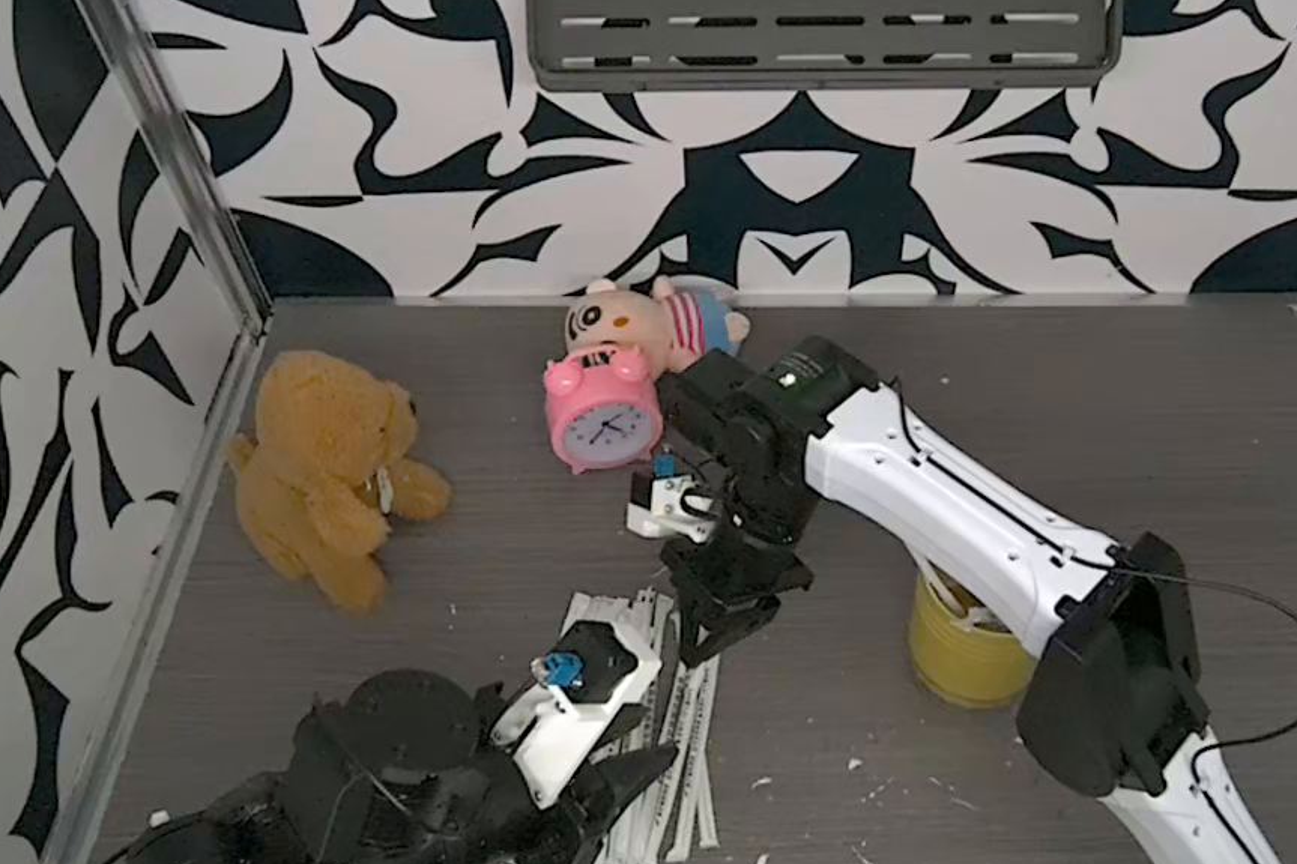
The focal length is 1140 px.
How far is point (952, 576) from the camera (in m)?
0.64
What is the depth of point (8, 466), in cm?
88.1
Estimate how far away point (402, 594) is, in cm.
100.4
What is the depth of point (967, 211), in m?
1.18
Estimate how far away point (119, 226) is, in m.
1.03
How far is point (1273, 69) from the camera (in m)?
1.06
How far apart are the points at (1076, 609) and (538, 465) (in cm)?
60.7
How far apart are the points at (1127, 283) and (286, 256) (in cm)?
91.9
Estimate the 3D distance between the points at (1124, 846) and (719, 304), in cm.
65.4
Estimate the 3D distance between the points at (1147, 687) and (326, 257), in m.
0.95
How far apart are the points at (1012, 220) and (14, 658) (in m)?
0.99
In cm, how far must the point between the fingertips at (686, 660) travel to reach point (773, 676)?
13.6
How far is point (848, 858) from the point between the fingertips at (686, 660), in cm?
19.9
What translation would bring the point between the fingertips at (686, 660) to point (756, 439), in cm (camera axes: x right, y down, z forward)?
5.2, -16.7, -17.0
